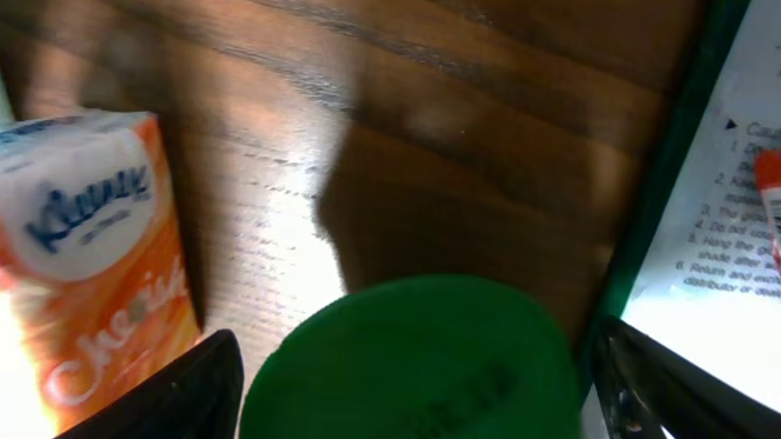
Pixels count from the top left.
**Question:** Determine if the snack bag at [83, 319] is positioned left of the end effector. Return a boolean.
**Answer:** True

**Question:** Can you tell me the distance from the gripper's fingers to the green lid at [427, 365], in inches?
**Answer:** 0.4in.

